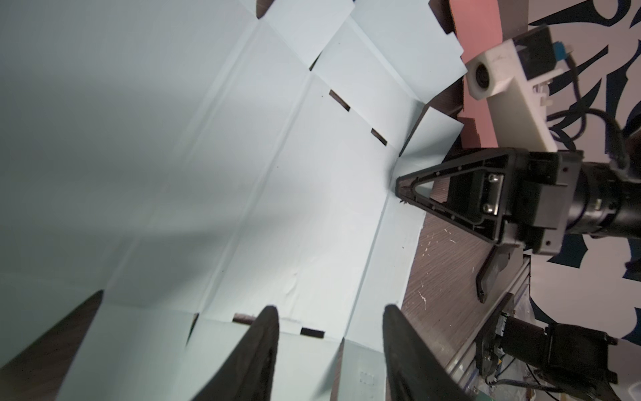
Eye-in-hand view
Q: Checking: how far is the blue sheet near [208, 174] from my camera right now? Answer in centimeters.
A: About 11.1 centimeters.
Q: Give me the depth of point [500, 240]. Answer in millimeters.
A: About 167 millimeters.
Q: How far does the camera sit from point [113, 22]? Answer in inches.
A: About 3.5 inches.
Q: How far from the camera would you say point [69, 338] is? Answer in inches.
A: About 3.3 inches.
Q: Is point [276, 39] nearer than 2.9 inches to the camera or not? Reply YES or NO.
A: NO.
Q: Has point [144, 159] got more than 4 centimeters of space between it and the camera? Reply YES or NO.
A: YES.
